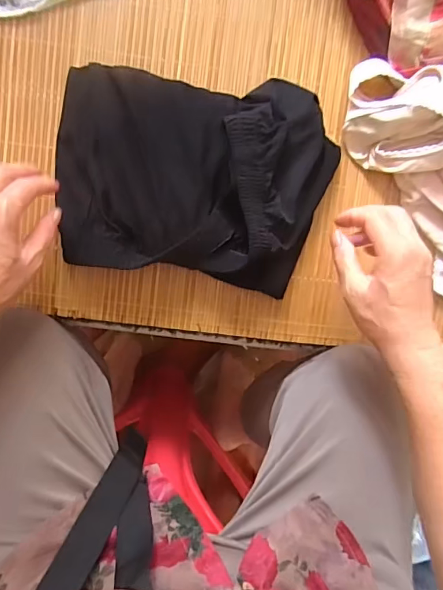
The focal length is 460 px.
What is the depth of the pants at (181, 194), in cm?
45.1
